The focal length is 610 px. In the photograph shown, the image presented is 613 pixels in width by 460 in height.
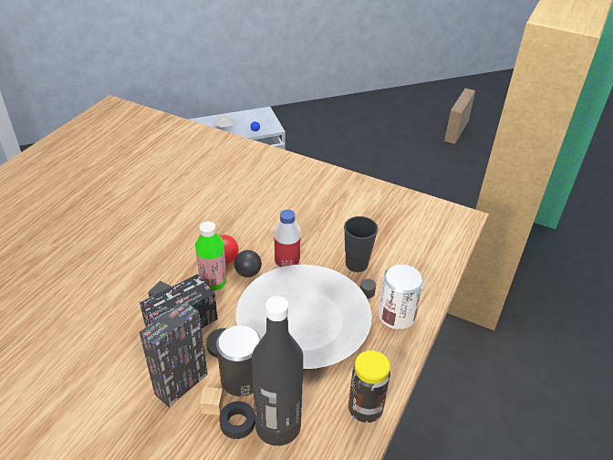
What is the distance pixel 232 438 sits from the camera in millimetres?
994

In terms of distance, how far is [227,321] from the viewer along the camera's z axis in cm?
117.7

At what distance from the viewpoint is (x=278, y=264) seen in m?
1.269

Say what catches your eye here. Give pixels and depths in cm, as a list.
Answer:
- ball [247, 263]: 122.8 cm
- plate [314, 310]: 119.8 cm
- jar [368, 386]: 94.9 cm
- block [212, 401]: 100.9 cm

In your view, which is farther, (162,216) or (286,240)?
(162,216)

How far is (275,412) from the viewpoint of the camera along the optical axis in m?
0.920

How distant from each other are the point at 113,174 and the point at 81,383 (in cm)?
61.4

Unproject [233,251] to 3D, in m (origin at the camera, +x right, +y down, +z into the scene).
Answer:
(-0.150, 0.045, 1.261)

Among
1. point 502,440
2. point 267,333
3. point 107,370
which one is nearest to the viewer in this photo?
point 267,333

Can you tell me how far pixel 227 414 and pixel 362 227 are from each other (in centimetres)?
47.7

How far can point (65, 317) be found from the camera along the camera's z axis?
1.175 meters

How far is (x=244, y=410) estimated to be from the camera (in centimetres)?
101.2

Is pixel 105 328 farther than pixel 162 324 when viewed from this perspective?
Yes

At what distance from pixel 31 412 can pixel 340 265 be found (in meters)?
0.645

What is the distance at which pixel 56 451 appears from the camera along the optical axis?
97.0 cm

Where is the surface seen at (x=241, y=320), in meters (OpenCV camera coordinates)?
(-0.123, 0.172, 1.152)

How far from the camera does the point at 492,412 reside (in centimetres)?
208.4

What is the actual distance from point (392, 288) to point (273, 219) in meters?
0.401
